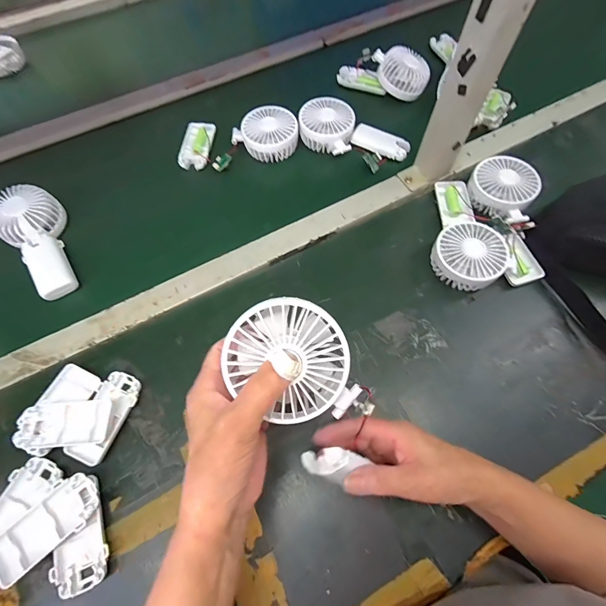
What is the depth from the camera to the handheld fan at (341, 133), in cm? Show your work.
Edge pixels: (305, 102), (400, 161)
True size parallel to the image plane ≈ 18.2 cm
Apparent size = √((400 − 305)² + (161 − 102)²) = 112 px
Focal length ≈ 330 px
Distance from the camera = focal length × true size / apparent size = 330 × 18.2 / 112 = 53.6 cm
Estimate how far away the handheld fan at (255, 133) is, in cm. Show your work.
Edge pixels: (180, 149), (299, 129)
True size parallel to the image plane ≈ 19.3 cm
Apparent size = √((299 − 180)² + (149 − 129)²) = 121 px
Distance from the camera = focal length × true size / apparent size = 330 × 19.3 / 121 = 52.6 cm
